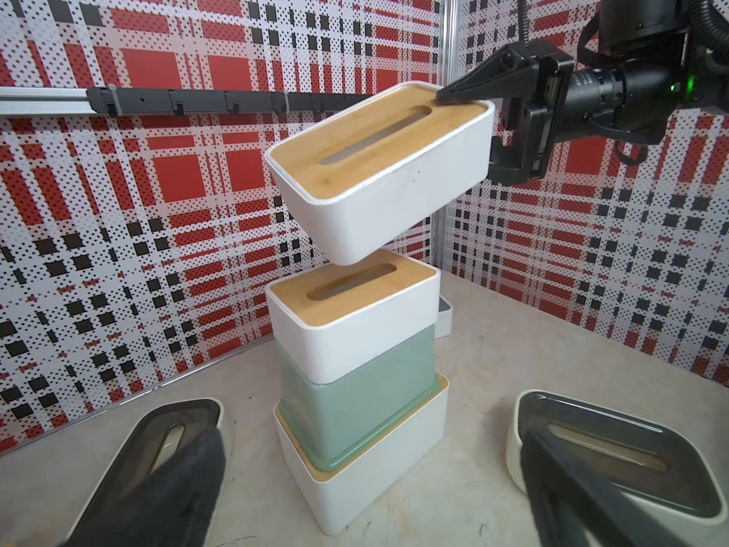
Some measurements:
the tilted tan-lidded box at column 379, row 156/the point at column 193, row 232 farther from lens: the point at column 193, row 232
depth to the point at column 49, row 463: 46.1 cm
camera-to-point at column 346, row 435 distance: 32.9 cm
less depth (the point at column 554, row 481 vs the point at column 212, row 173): the point at column 554, row 481
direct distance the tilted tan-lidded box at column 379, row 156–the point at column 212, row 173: 45.1 cm
